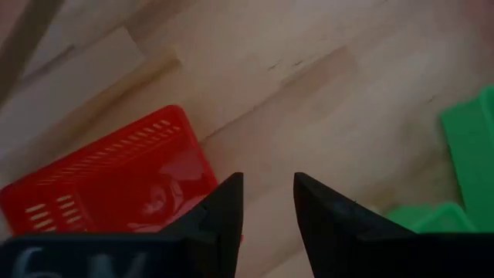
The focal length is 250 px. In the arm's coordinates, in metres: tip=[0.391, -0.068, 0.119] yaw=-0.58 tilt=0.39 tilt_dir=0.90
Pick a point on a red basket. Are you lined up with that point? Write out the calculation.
Red basket: at (108, 181)
Going straight down, the gripper lands at: (254, 166)
Offset right in the image ≈ -0.140 m
Offset up in the image ≈ -0.014 m
Image right, in the arm's axes = (cos(yaw), sin(yaw)) = (cos(-0.58), sin(-0.58)) = (0.836, -0.548)
Image up, in the arm's axes = (-sin(yaw), cos(yaw)) = (0.548, 0.836)
Move = offset right × image right + offset up × image up = -0.140 × (0.836, -0.548) + (-0.014) × (0.548, 0.836) = (-0.125, 0.065) m
Target = tip + move = (0.391, -0.068) + (-0.125, 0.065) = (0.266, -0.003) m
Length of the move = √((-0.125)² + 0.065²) = 0.141 m
Lined up (within 0.02 m)? 0.141 ≥ 0.02, so no
